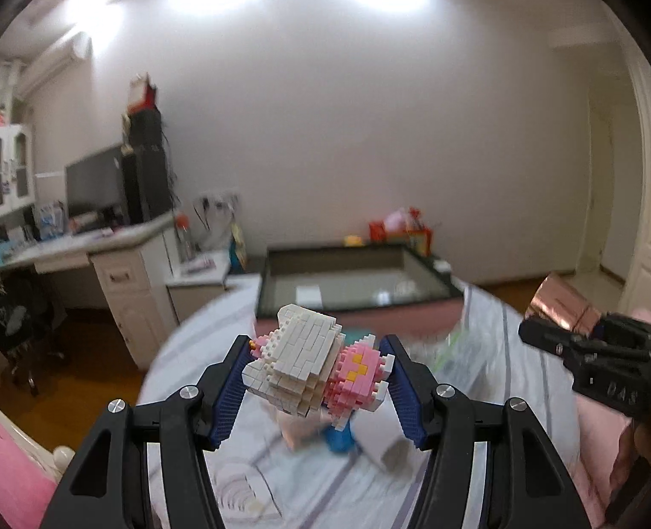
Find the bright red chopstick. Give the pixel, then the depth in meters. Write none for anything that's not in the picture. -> none
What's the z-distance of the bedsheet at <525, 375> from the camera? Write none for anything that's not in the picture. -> 0.23 meters
